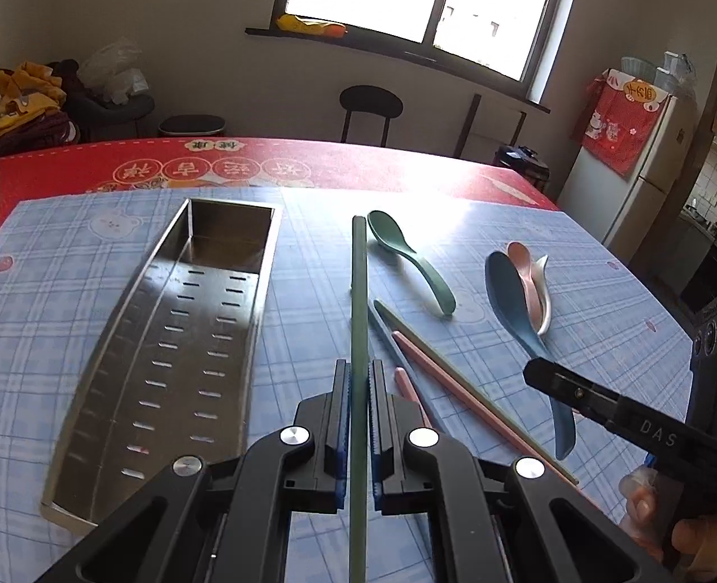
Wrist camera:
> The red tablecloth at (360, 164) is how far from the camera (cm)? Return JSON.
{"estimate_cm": 54.7}
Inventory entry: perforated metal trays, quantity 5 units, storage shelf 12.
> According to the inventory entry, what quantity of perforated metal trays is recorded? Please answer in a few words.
5 units
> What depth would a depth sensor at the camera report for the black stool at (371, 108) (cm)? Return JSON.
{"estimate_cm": 118.7}
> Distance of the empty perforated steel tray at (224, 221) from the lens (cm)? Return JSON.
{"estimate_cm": 30.3}
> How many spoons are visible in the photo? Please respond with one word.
Four
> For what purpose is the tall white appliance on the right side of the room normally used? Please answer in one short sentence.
It is normally used to keep food and drinks cold.
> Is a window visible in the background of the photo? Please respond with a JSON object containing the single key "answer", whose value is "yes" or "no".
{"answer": "yes"}
